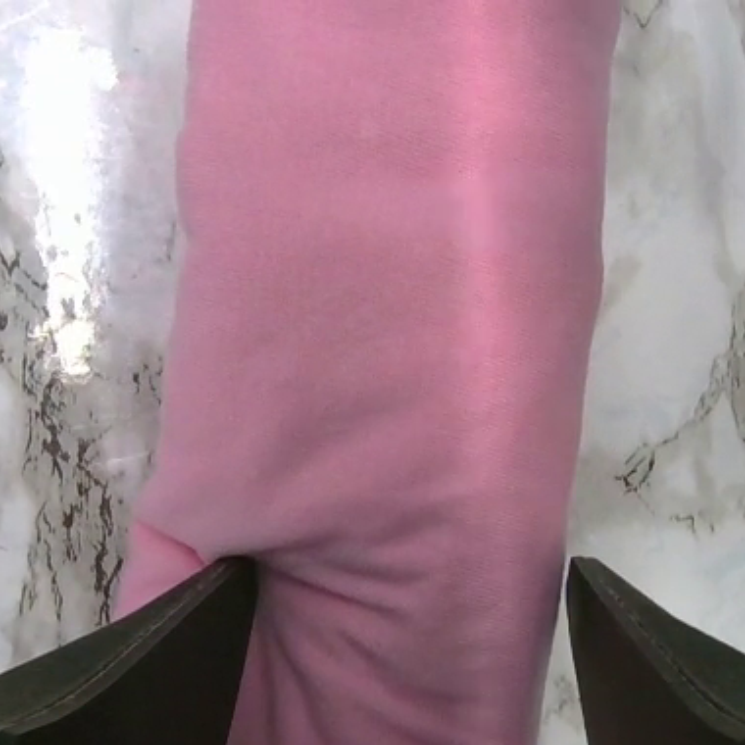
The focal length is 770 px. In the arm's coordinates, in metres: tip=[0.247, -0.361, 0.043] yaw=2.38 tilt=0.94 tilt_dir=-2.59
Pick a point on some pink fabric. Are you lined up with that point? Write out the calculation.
Pink fabric: at (393, 157)
Going straight down, the gripper lands at: (407, 576)
Error right in the picture ≈ -0.011 m
Error up in the picture ≈ 0.068 m
Picture right, in the arm's axes = (cos(yaw), sin(yaw)) = (cos(2.38), sin(2.38)) = (-0.724, 0.690)
Picture up, in the arm's axes = (-sin(yaw), cos(yaw)) = (-0.690, -0.724)
Move = error right × picture right + error up × picture up = -0.011 × (-0.724, 0.690) + 0.068 × (-0.690, -0.724) = (-0.039, -0.057) m
Target = tip + move = (0.247, -0.361) + (-0.039, -0.057) = (0.208, -0.418) m
Length of the move = √((-0.039)² + (-0.057)²) = 0.069 m
Lined up (within 0.02 m)? 0.069 ≥ 0.02, so no
